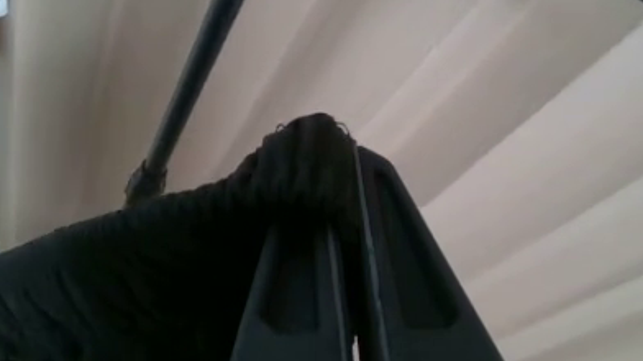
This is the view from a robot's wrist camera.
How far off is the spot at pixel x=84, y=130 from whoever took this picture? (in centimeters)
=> 88.3
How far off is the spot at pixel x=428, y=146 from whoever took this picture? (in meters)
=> 0.731
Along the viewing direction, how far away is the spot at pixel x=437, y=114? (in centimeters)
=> 68.5
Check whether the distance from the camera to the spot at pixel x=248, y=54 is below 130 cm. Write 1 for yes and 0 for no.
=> 1
